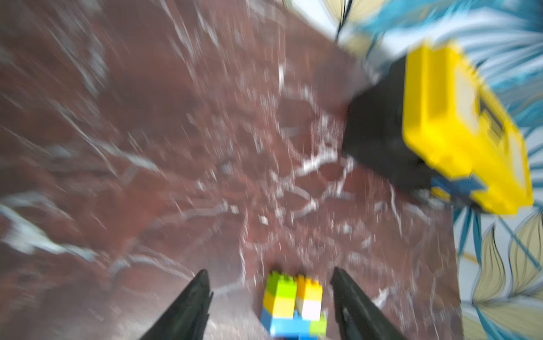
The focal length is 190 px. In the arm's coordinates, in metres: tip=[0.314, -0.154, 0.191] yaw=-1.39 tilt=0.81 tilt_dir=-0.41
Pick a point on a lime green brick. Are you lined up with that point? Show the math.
Lime green brick: pixel (281, 287)
Going straight down, the gripper lands at: (200, 233)
Error right in the picture ≈ 0.105 m
Error up in the picture ≈ -0.070 m
Picture right, in the arm's axes = (cos(yaw), sin(yaw)) = (cos(-1.39), sin(-1.39)) = (0.180, -0.984)
Picture up, in the arm's axes = (-sin(yaw), cos(yaw)) = (0.984, 0.180)
Move = error right × picture right + error up × picture up = 0.105 × (0.180, -0.984) + (-0.070) × (0.984, 0.180) = (-0.050, -0.116) m
Goal = tip + move = (0.314, -0.154) + (-0.050, -0.116) = (0.264, -0.270) m
Distance to move = √((-0.050)² + (-0.116)²) = 0.126 m
Lined up (within 0.02 m)? 0.126 ≥ 0.02, so no
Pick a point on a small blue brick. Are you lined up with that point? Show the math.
Small blue brick: pixel (280, 326)
Going straight down, the gripper lands at: (200, 233)
Error right in the picture ≈ 0.102 m
Error up in the picture ≈ -0.114 m
Picture right, in the arm's axes = (cos(yaw), sin(yaw)) = (cos(-1.39), sin(-1.39)) = (0.180, -0.984)
Picture up, in the arm's axes = (-sin(yaw), cos(yaw)) = (0.984, 0.180)
Move = error right × picture right + error up × picture up = 0.102 × (0.180, -0.984) + (-0.114) × (0.984, 0.180) = (-0.094, -0.121) m
Goal = tip + move = (0.314, -0.154) + (-0.094, -0.121) = (0.220, -0.275) m
Distance to move = √((-0.094)² + (-0.121)²) = 0.153 m
Lined up (within 0.02 m)? 0.153 ≥ 0.02, so no
